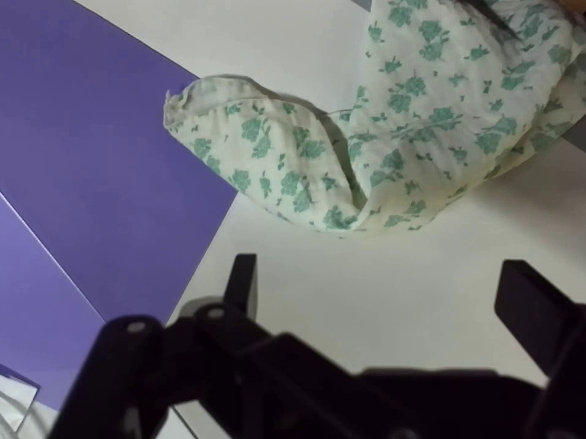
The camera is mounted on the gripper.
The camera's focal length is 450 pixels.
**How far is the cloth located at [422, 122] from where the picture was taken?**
around 280 millimetres

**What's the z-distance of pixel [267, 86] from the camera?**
around 306 millimetres

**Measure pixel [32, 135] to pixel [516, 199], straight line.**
around 354 millimetres

